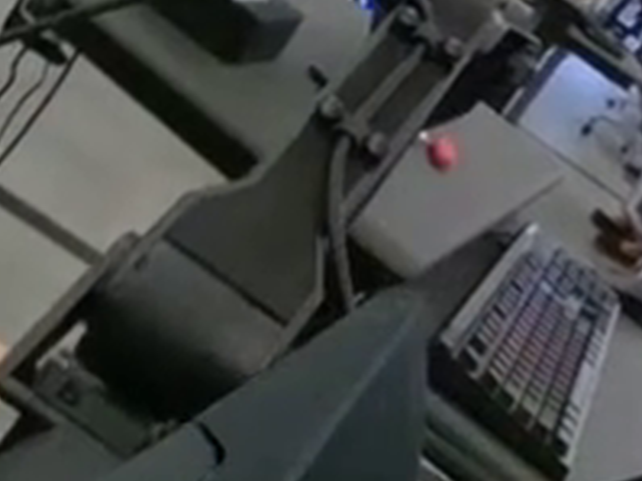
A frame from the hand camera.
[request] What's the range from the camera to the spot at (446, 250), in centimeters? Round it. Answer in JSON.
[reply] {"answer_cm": 93}
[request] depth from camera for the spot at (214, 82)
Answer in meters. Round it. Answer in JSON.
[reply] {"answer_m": 0.93}
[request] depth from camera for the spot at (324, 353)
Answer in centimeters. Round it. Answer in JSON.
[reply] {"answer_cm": 9}
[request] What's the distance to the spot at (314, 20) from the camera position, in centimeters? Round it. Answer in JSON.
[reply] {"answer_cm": 118}
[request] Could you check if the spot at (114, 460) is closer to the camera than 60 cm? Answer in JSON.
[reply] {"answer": true}
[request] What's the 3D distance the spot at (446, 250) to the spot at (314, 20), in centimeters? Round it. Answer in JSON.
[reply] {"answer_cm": 38}
